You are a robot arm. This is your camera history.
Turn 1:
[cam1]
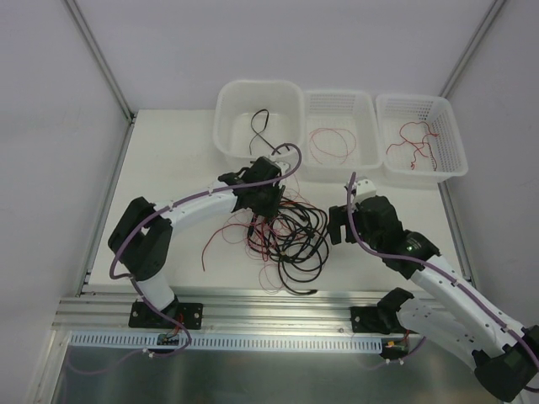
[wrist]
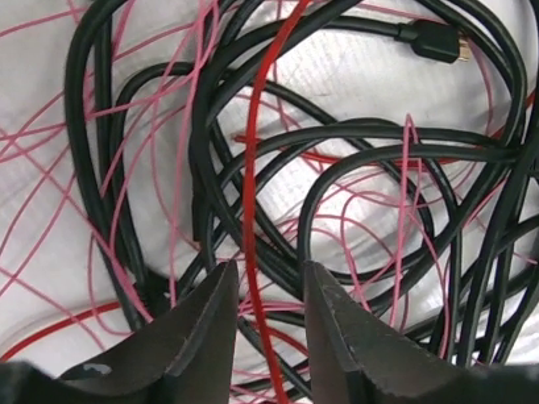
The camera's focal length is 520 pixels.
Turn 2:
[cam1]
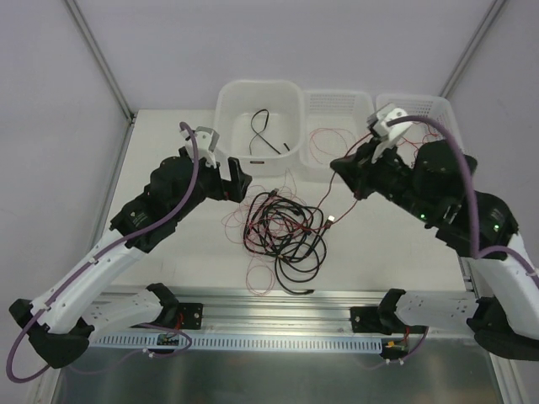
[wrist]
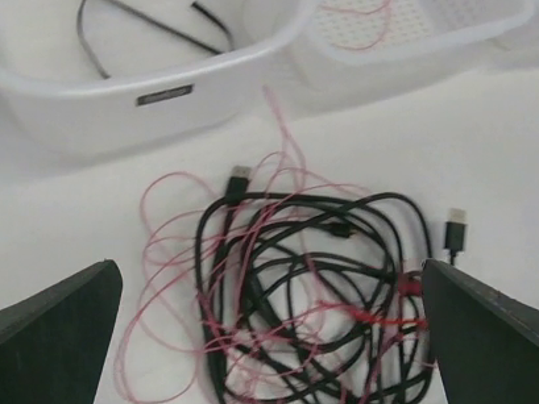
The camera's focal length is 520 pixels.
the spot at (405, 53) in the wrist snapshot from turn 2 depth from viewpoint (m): 0.469
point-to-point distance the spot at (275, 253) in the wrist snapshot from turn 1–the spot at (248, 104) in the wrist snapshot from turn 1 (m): 0.062
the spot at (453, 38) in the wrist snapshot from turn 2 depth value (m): 0.485
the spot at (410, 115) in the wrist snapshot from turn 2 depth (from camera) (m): 0.571
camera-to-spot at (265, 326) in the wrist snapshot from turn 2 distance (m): 0.449
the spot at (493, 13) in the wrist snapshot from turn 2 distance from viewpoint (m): 0.556
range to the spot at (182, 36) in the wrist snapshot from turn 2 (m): 0.537
